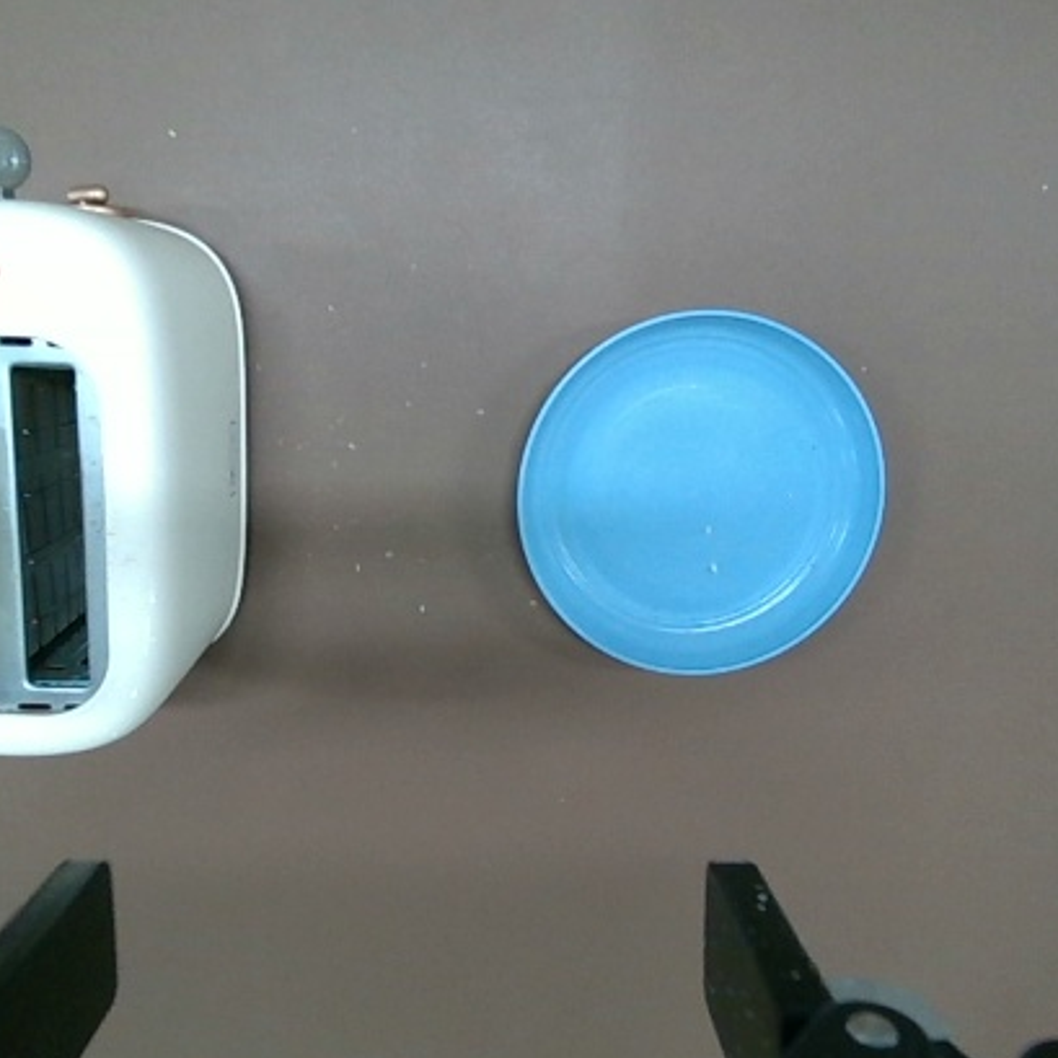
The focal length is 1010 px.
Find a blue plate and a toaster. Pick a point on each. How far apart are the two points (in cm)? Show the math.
Blue plate: pixel (702, 472), depth ≈ 55.1 cm
Toaster: pixel (86, 324), depth ≈ 37.8 cm
Gap across the image ≈ 27.6 cm
Depth gap = 55.1 − 37.8 = 17.3 cm
Distance = √(gap across the image² + depth gap²) = √(27.6² + 17.3²) = 32.6 cm
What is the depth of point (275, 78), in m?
0.515
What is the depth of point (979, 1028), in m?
0.627
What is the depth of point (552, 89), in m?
0.520
